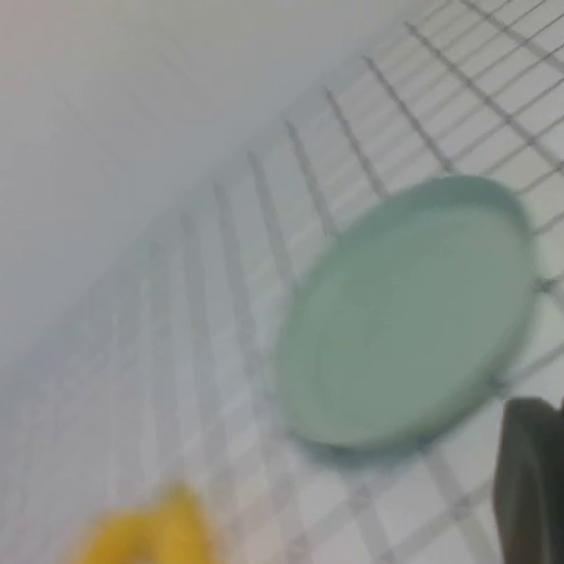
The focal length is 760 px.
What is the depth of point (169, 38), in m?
0.690
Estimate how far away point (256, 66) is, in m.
0.714
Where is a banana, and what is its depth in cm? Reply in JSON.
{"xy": [141, 550], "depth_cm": 49.6}
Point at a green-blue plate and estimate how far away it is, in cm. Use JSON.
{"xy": [410, 314], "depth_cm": 44.4}
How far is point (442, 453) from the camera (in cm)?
37.3
